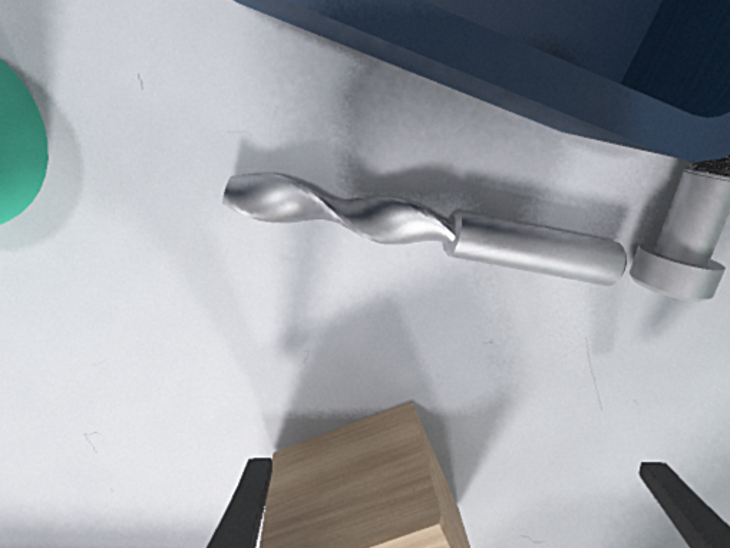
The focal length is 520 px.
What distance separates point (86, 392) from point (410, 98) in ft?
0.377

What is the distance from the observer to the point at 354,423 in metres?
0.147

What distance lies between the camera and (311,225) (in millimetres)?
128

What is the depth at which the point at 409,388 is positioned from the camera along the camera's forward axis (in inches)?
5.75

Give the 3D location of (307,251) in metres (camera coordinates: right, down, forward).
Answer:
(-0.015, -0.006, 0.130)

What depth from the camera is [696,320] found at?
0.144m

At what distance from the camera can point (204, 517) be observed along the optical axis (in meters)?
0.158

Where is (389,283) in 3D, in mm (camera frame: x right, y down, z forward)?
(6, 2, 135)

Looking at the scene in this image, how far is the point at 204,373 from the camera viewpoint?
0.140 metres

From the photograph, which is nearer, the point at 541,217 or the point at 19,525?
the point at 541,217

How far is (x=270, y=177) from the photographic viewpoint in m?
0.118

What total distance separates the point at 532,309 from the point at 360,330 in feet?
0.152

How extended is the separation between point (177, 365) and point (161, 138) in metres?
0.060

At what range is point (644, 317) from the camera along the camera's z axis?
14.3cm

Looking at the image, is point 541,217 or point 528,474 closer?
point 541,217

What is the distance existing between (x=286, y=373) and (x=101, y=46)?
0.090 metres
